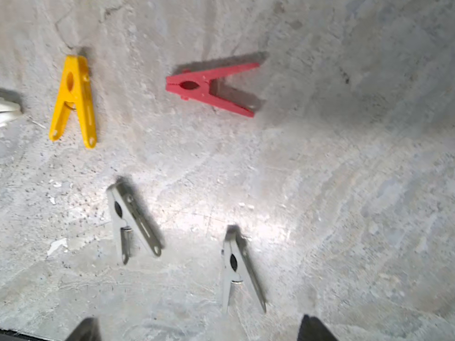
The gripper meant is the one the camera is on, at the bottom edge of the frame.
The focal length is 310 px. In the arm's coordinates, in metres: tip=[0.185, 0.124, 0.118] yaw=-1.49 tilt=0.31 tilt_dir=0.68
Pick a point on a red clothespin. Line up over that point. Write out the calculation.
Red clothespin: at (204, 87)
Where the gripper would land: (226, 201)
Offset right in the image ≈ -0.014 m
Offset up in the image ≈ 0.069 m
Image right, in the arm's axes = (cos(yaw), sin(yaw)) = (cos(-1.49), sin(-1.49)) = (0.081, -0.997)
Image up, in the arm's axes = (-sin(yaw), cos(yaw)) = (0.997, 0.081)
Move = offset right × image right + offset up × image up = -0.014 × (0.081, -0.997) + 0.069 × (0.997, 0.081) = (0.068, 0.020) m
Goal = tip + move = (0.185, 0.124) + (0.068, 0.020) = (0.253, 0.144) m
Distance to move = √(0.068² + 0.020²) = 0.071 m
Already lined up (within 0.02 m)? 0.071 ≥ 0.02, so no
